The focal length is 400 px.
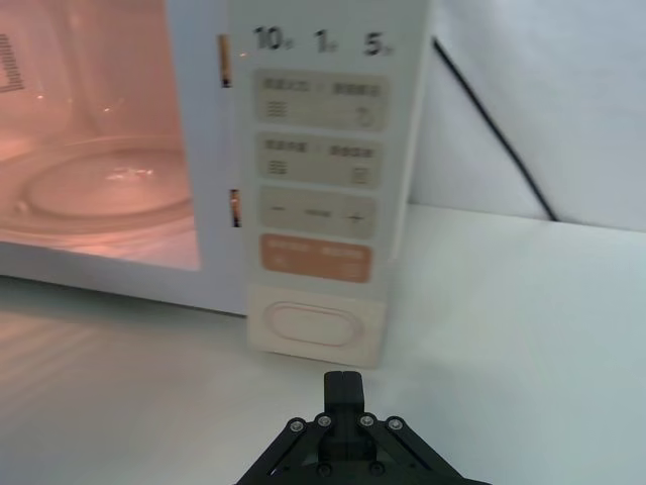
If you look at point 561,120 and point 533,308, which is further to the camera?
point 561,120

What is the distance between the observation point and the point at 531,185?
0.324 metres

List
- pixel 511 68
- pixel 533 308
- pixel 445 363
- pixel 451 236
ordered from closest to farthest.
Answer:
pixel 445 363 → pixel 533 308 → pixel 511 68 → pixel 451 236

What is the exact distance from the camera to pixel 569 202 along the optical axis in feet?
1.065

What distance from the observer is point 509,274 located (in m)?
0.284

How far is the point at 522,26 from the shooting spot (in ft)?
0.859

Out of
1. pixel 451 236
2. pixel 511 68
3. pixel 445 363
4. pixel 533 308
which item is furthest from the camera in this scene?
pixel 451 236

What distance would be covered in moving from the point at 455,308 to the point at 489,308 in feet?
0.071

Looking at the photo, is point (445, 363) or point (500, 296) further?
point (500, 296)

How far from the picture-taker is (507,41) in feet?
0.881

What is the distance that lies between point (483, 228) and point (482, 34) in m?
0.148

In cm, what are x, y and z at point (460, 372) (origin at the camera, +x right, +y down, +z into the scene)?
(7.3, 6.7, 20.9)

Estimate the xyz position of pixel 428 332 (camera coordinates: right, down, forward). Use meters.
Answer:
(0.062, 0.051, 0.233)

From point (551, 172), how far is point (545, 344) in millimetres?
153

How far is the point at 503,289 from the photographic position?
10.62 inches

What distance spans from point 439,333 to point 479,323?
0.029 m

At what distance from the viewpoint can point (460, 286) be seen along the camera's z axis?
27.2cm

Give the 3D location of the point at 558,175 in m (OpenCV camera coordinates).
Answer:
(0.188, -0.055, 0.313)

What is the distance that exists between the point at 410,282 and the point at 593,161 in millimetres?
173

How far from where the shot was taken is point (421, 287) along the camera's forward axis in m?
0.270

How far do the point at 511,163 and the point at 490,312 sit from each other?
136mm

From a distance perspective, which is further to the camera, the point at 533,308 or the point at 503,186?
the point at 503,186

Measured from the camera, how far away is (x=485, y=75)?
0.930 feet
